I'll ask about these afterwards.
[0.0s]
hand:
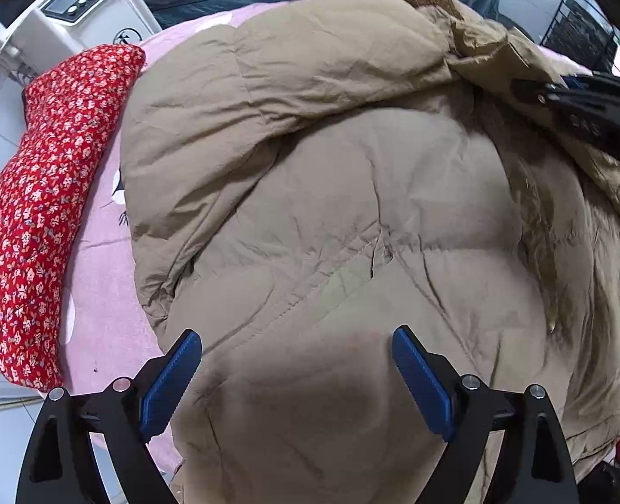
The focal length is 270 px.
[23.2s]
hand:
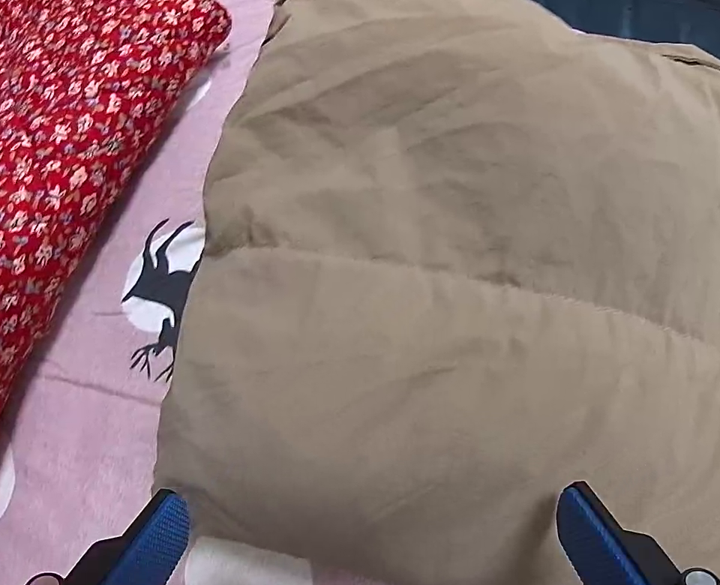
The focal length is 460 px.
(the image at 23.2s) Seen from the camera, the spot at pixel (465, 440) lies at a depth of 12 cm.
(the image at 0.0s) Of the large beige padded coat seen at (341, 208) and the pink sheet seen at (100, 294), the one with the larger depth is the pink sheet.
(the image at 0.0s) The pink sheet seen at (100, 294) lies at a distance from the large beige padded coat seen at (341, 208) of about 26 cm.
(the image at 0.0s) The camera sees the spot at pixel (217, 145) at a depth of 15 cm.
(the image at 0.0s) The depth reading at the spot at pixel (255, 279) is 16 cm.
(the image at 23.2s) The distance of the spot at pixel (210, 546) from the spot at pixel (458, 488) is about 15 cm.
